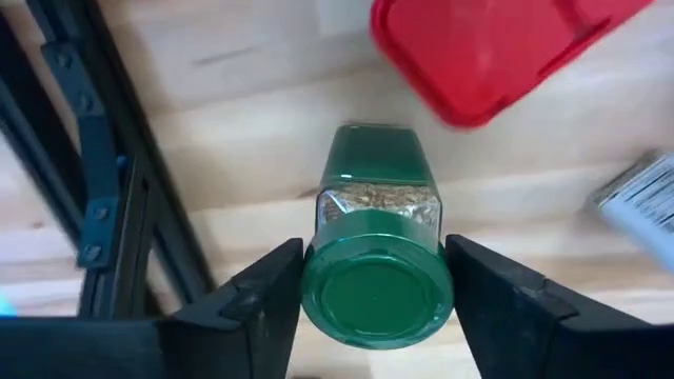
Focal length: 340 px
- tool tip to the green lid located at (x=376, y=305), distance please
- 23 mm
